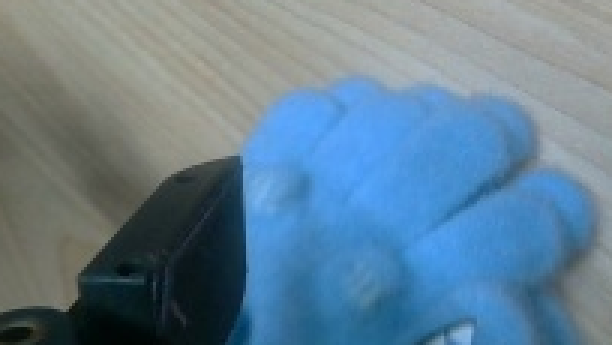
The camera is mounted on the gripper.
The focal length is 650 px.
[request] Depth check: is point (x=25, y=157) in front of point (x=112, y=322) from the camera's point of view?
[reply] no
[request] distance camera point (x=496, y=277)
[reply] about 12.9 cm
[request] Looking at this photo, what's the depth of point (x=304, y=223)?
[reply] about 14.5 cm
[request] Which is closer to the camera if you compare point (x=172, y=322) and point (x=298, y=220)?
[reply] point (x=172, y=322)
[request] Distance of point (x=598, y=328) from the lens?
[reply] about 12.7 cm
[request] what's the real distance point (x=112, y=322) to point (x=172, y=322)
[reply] about 0.6 cm
